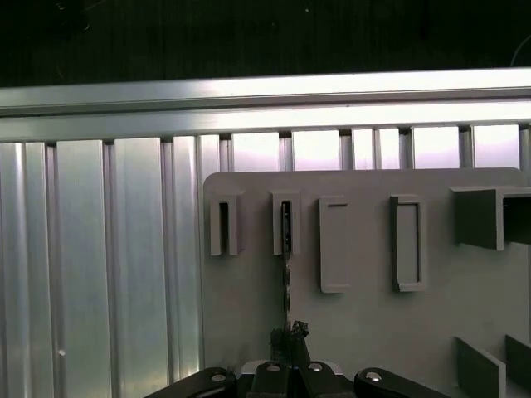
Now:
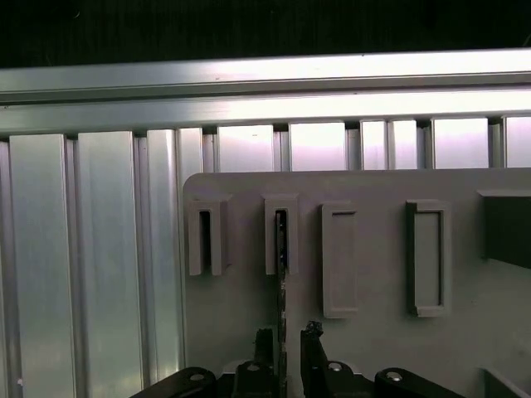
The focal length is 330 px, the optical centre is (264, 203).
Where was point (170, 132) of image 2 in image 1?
[192, 138]
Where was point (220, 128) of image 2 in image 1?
[234, 135]
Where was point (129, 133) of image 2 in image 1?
[157, 139]
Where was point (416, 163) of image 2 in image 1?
[399, 164]
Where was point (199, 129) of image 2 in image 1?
[216, 136]
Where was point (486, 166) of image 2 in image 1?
[457, 166]
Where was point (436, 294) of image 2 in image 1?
[415, 273]
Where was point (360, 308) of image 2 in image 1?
[352, 286]
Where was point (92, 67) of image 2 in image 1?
[126, 84]
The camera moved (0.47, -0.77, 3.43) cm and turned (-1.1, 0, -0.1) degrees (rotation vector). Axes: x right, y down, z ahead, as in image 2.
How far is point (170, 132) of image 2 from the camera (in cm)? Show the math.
Same point in image 1: (192, 138)
Lens distortion: small
Corrected for the turn = (192, 138) rotated by (1.1, 0, 0.1) degrees = (192, 131)
Shift in x = 192 - 170 = 22 px
Pixels from centre = 192 - 264 = -72 px
Depth = (focal length · move right - pixels from centre · move ahead) / shift = (330 · 0.47 - (-72) · 3.43) / 22 = (155.1 - (-246.96)) / 22 = 402.06 / 22 = 18.3 cm
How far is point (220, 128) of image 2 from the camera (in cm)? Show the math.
Same point in image 1: (234, 135)
Lens distortion: small
Corrected for the turn = (234, 135) rotated by (1.1, 0, 0.1) degrees = (234, 128)
Shift in x = 234 - 220 = 14 px
Pixels from centre = 234 - 264 = -30 px
Depth = (focal length · move right - pixels from centre · move ahead) / shift = (330 · 0.47 - (-30) · 3.43) / 14 = (155.1 - (-102.9)) / 14 = 258 / 14 = 18.4 cm
